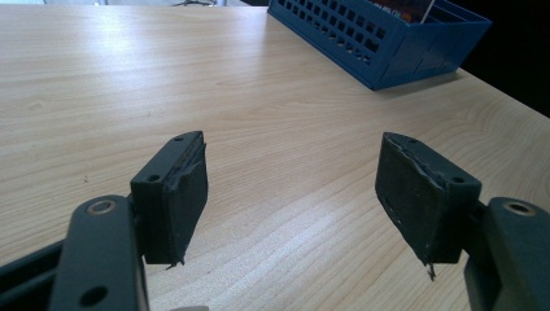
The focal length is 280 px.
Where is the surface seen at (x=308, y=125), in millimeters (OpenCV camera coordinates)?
(34, -31, 288)

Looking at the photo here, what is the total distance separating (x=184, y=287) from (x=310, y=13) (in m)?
0.41

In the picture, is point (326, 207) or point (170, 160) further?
point (326, 207)

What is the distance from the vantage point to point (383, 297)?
0.18 m

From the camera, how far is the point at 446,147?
321mm

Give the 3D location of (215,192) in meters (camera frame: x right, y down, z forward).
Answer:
(-0.043, 0.027, 0.204)

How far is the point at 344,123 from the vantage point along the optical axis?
305 millimetres

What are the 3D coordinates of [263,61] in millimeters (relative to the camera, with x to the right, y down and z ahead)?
(-14, -121, 362)

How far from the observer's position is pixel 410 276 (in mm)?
192

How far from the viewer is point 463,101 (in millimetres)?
422

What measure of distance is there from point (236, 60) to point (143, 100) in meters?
0.14

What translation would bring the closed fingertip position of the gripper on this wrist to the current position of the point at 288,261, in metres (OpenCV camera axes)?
(0.004, 0.072, 0.072)

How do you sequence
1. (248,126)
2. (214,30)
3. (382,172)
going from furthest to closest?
(214,30)
(248,126)
(382,172)

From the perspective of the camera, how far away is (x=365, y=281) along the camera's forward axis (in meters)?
0.18

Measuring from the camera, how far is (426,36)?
0.35 m

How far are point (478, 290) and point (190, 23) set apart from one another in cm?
42.4

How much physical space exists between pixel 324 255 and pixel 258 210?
0.179 ft

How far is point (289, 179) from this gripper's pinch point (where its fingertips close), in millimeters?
124

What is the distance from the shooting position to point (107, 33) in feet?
1.06

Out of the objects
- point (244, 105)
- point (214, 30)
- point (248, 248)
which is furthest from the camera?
point (214, 30)

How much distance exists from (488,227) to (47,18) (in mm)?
432

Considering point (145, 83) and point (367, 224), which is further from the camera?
point (145, 83)

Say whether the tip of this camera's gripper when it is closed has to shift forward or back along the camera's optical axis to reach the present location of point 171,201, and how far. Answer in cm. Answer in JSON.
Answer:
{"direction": "back", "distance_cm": 3.5}

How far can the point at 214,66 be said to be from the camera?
325 mm

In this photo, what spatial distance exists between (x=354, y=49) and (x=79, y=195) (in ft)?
1.15

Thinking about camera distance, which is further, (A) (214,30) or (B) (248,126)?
(A) (214,30)

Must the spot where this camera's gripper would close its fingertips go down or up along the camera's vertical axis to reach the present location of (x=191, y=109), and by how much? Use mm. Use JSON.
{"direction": "up", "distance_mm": 38}
